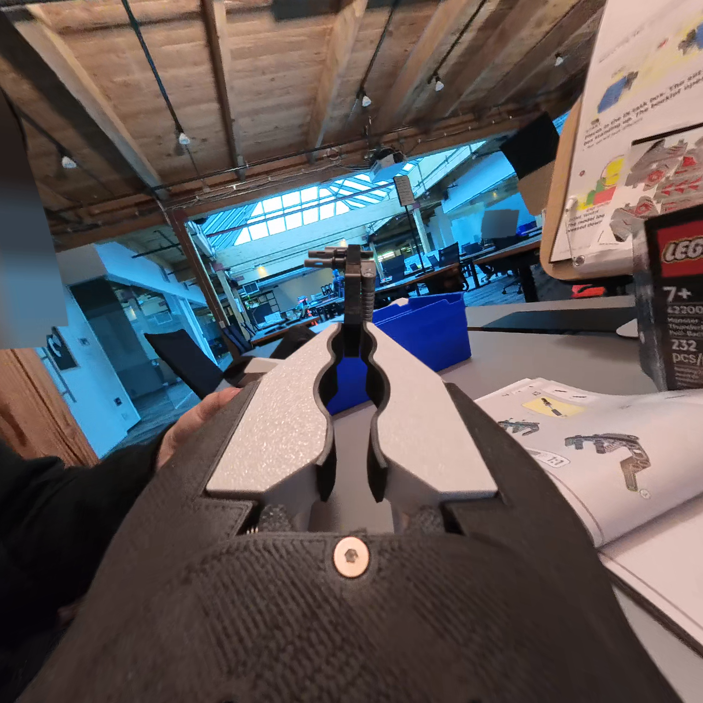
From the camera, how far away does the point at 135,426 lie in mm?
4582

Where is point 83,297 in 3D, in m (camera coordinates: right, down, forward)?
(-4.142, -0.830, 4.562)

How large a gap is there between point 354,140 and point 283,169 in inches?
48.66

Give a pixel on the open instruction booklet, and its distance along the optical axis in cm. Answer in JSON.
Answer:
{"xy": [593, 449], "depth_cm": 16.6}

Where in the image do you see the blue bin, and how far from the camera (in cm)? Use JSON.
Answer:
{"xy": [422, 335], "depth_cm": 43.0}

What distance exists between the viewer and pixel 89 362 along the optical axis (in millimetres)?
4104

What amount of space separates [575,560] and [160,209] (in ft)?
18.727

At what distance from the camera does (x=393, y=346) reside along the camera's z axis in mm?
112

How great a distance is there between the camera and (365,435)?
0.342 meters

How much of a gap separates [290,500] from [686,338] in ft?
0.841

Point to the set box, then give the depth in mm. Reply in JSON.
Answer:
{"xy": [673, 304], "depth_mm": 185}

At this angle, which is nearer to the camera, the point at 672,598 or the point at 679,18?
the point at 672,598

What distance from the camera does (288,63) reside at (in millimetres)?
3232

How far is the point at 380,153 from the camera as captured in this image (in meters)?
4.962

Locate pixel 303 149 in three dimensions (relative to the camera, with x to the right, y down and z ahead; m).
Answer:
(-0.799, -3.381, 4.930)

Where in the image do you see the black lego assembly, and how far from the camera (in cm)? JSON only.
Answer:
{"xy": [353, 289], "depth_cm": 14.2}

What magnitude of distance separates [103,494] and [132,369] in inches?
224.51

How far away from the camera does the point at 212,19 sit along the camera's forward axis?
7.645 feet

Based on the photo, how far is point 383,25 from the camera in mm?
3191

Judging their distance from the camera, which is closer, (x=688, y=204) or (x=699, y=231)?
(x=699, y=231)

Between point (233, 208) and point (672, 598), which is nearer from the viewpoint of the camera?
point (672, 598)
